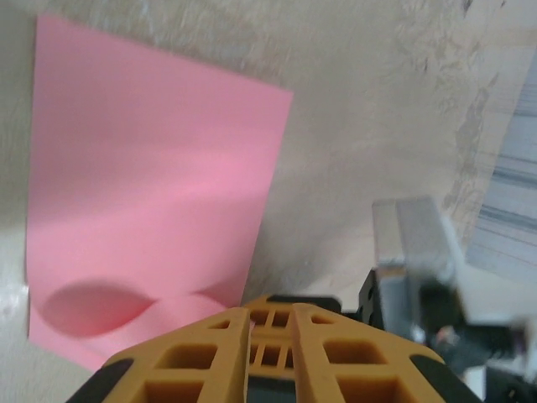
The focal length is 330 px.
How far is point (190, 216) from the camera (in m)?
0.141
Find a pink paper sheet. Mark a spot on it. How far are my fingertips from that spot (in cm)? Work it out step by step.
Where the fingertips would meet: pixel (267, 318), depth: about 9.4 cm
Pink paper sheet: pixel (155, 144), depth: about 12.1 cm
Ahead = object depth - fingertip depth = 12.1 - 9.4 = 2.7 cm
Right of the fingertips: about -4.1 cm
Down from the fingertips: about -5.4 cm
Total distance = sqrt(ahead^2 + right^2 + down^2) = sqrt(2.7^2 + (-4.1)^2 + (-5.4)^2) = 7.3 cm
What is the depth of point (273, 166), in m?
0.168
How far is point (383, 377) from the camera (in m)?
0.058
